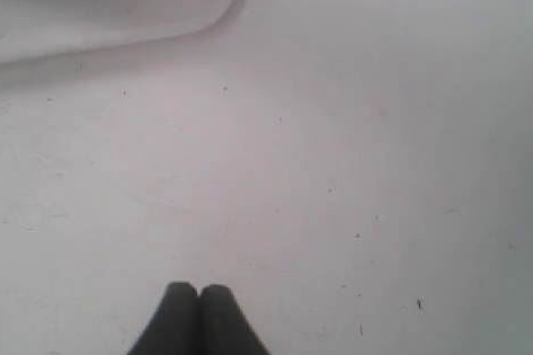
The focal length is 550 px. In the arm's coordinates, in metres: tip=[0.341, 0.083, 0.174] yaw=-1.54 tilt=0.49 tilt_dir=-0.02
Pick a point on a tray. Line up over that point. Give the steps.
Tray: pixel (65, 3)
Spot straight below the gripper: (182, 286)
Error right in the image: about -0.067 m
Error up in the image: about 0.154 m
Image right, in the arm's axes = (cos(yaw), sin(yaw)) = (cos(-1.54), sin(-1.54)) = (0.031, -1.000)
Image up, in the arm's axes = (-sin(yaw), cos(yaw)) = (1.000, 0.031)
Move = error right * image right + error up * image up = -0.067 * (0.031, -1.000) + 0.154 * (1.000, 0.031) = (0.152, 0.072) m
Goal = tip + move = (0.341, 0.083) + (0.152, 0.072) = (0.493, 0.155) m
Length of the move = sqrt(0.152^2 + 0.072^2) = 0.168 m
Lined up before the move (within 0.02 m)? 0.168 >= 0.02, so no
